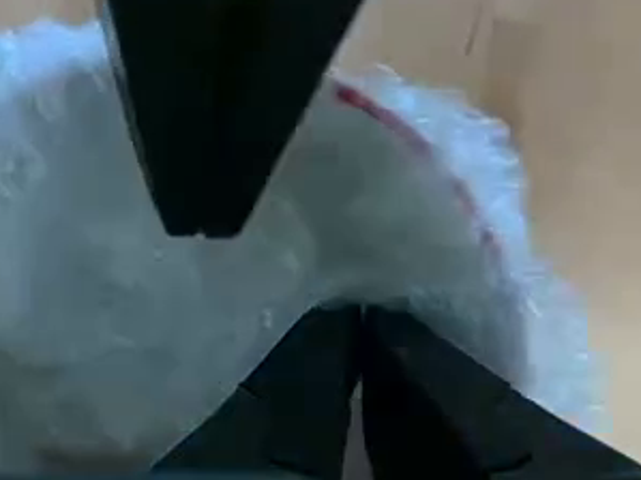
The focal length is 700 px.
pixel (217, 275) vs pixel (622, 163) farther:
Pixel (622, 163).
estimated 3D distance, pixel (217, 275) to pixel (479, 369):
5 centimetres.
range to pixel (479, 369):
8 centimetres.
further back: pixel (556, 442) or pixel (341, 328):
Pixel (341, 328).
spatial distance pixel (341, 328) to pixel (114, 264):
4 centimetres.
